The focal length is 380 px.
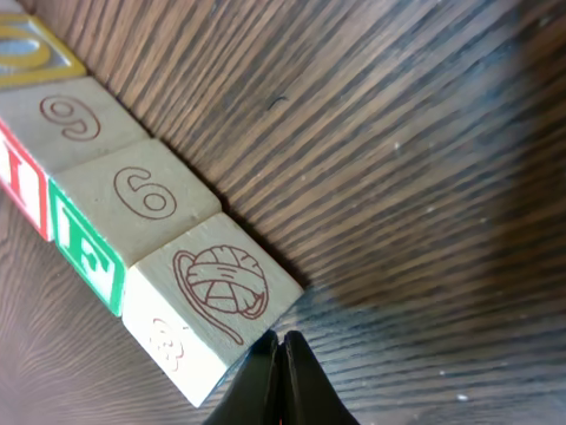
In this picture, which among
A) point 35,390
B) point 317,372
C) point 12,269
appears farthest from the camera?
point 35,390

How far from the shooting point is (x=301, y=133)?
83 millimetres

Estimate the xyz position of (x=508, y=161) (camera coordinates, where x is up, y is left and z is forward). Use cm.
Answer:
(0.8, -3.7, 6.3)

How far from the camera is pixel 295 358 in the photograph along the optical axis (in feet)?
0.249

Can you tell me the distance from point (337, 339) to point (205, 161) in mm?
60

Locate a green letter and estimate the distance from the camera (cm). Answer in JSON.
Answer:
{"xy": [142, 195], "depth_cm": 9.7}

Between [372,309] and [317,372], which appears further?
[372,309]

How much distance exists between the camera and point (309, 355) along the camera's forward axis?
7.7cm

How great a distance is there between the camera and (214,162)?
0.333 feet

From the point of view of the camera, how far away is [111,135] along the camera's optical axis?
105 mm

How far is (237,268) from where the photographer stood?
3.75 inches

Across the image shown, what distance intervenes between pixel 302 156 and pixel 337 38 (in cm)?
2.5

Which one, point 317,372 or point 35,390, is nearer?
point 317,372

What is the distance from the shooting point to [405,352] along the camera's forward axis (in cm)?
9.2

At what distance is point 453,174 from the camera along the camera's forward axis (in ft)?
0.224

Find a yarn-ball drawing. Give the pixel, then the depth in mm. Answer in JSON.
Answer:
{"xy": [217, 289], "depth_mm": 90}

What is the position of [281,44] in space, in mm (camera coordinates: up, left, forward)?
(34, 0, 77)

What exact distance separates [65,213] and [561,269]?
0.106m

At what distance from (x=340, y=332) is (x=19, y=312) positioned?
0.973ft
